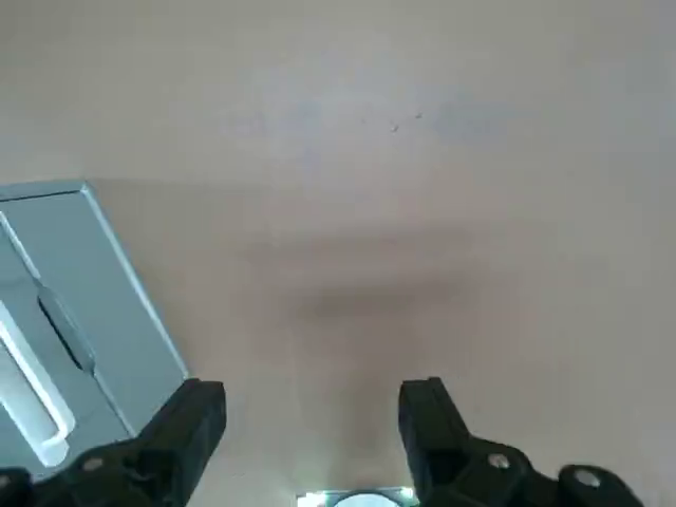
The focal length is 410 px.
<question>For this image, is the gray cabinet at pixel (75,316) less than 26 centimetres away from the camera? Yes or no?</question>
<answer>No</answer>
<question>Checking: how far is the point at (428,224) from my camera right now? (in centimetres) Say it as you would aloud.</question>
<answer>Fifty-nine centimetres</answer>
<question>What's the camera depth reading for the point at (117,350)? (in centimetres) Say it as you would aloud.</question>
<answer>Fifty-two centimetres</answer>
